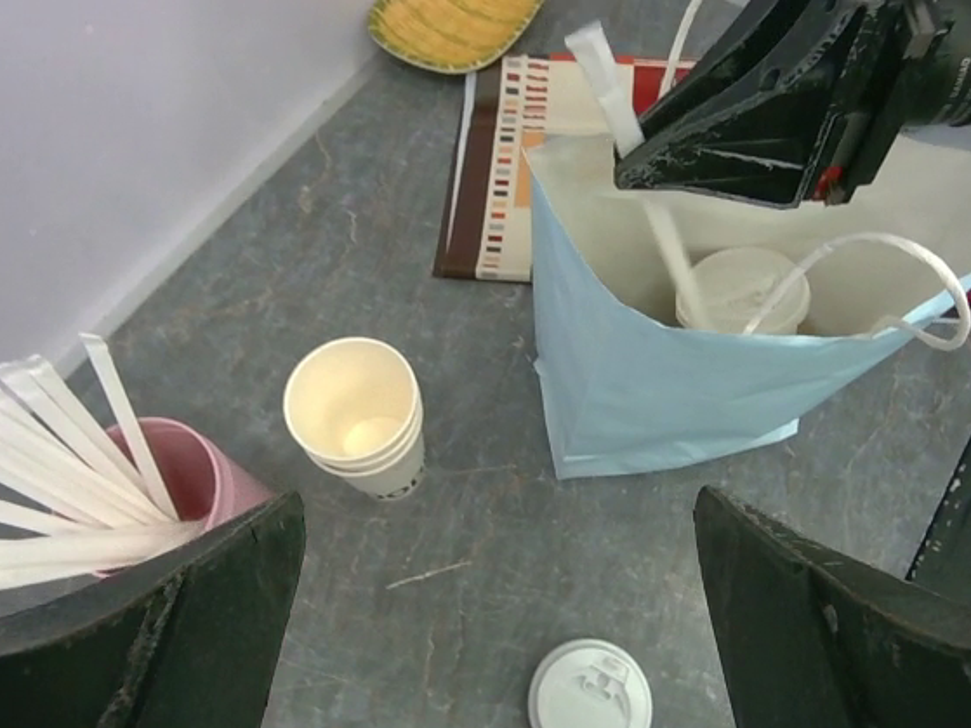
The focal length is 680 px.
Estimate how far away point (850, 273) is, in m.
0.450
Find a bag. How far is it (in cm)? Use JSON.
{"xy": [643, 395], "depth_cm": 40.0}
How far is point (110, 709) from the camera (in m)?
0.076
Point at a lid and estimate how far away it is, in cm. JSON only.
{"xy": [589, 690], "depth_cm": 48.9}
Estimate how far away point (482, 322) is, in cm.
63.4
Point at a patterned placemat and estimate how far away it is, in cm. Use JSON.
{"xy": [527, 99], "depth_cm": 73.7}
